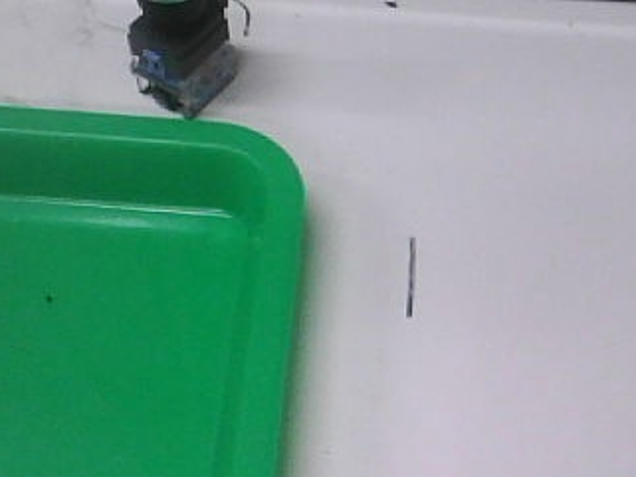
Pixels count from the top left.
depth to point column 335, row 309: 36.9 cm
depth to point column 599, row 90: 44.1 cm
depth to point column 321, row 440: 33.8 cm
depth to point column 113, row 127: 38.2 cm
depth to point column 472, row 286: 37.7 cm
